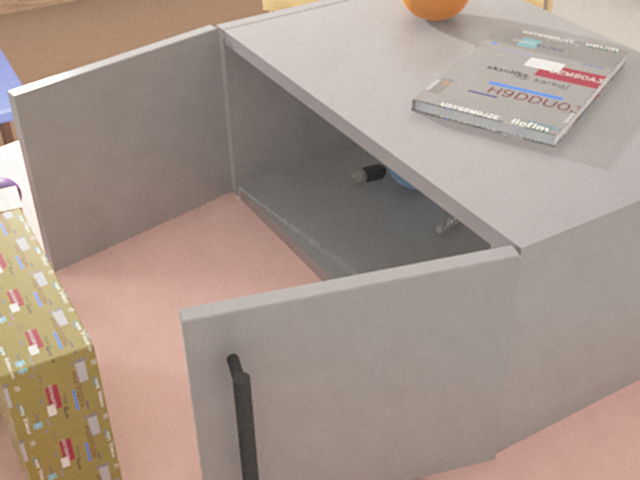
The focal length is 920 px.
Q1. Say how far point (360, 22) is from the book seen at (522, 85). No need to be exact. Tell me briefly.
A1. Straight line: 22 cm.

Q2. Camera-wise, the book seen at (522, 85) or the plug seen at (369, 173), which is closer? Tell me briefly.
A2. The book.

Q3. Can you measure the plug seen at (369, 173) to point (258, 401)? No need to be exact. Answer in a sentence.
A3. My estimate is 47 cm.

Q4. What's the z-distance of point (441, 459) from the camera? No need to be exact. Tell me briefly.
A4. Looks like 70 cm.

